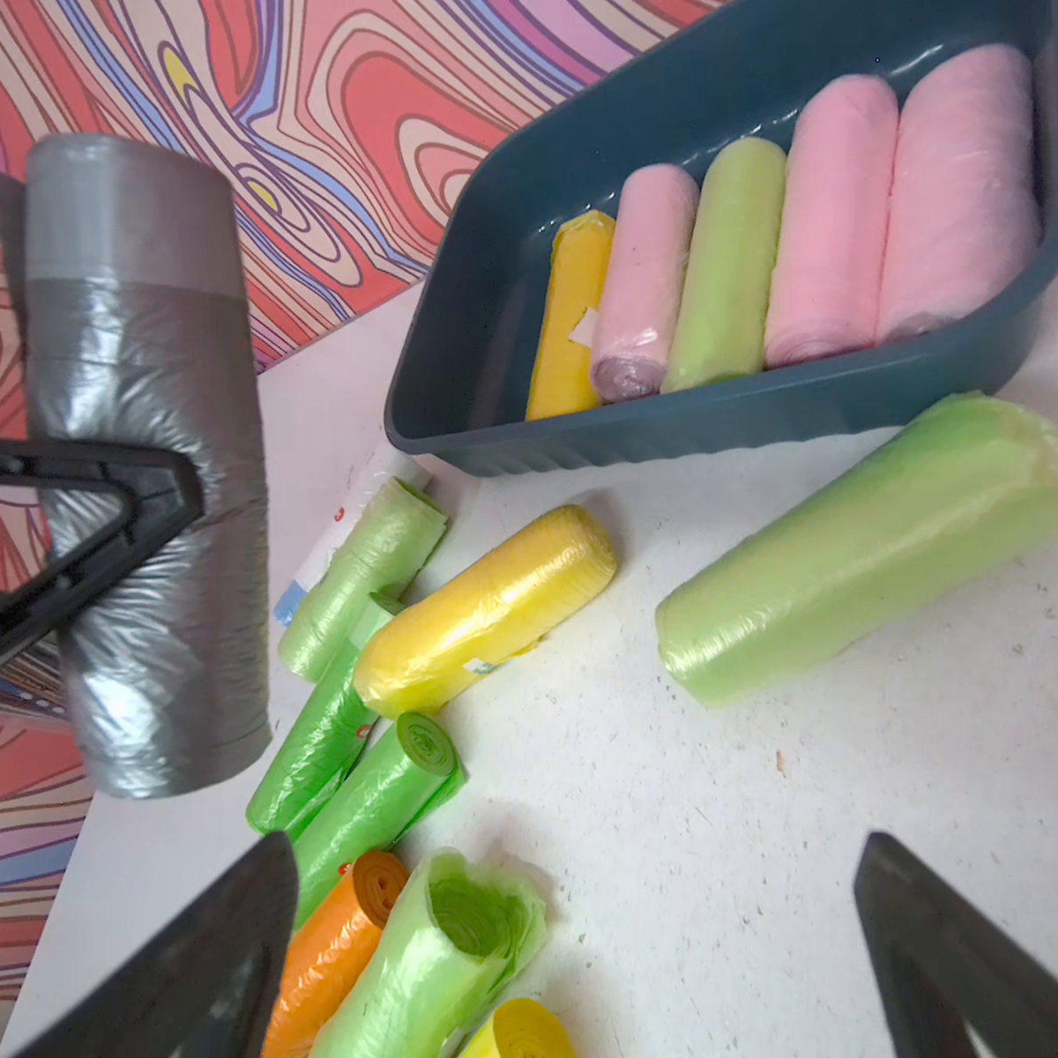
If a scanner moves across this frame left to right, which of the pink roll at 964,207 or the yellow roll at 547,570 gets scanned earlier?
the yellow roll
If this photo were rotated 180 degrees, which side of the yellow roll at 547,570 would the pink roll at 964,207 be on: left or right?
left
